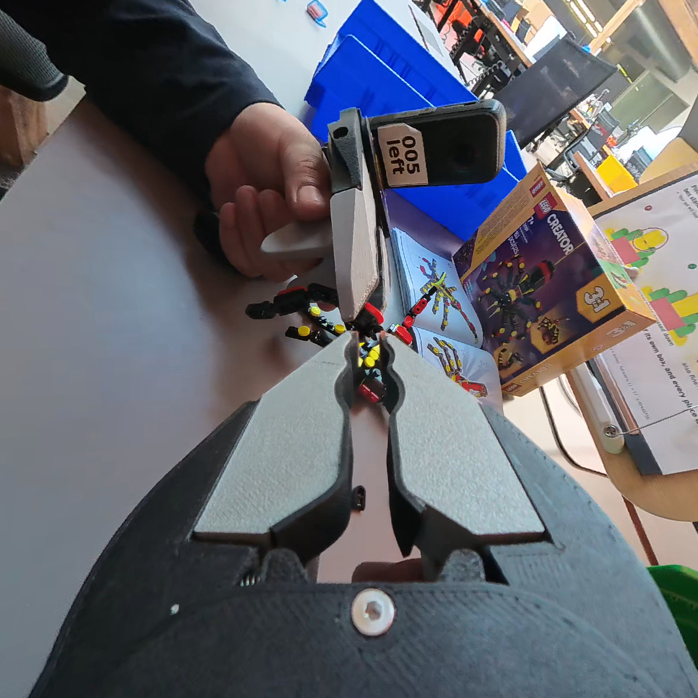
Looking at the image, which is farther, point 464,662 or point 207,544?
point 207,544

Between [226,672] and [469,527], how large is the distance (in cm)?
4.3

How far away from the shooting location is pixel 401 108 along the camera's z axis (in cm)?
39.2

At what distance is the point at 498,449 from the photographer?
0.256 feet

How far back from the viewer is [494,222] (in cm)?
40.2

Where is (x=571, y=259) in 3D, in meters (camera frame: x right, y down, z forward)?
(0.197, -0.076, 0.303)

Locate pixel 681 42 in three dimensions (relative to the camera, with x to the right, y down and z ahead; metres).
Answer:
(4.537, -4.122, 4.767)

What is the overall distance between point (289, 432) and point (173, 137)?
0.862 ft

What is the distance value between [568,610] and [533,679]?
0.014m

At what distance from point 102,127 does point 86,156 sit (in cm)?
3.7

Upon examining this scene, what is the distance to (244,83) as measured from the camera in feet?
0.817

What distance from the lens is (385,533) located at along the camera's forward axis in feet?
0.699

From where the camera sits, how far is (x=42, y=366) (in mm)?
174

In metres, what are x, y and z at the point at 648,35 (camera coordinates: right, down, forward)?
(4.162, -4.289, 4.887)

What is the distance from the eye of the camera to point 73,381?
17.7 cm

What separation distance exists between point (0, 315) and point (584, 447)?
1.636ft

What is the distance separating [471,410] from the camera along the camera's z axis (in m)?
0.090

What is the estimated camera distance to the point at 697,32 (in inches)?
182.86

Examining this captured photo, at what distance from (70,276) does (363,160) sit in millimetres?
167
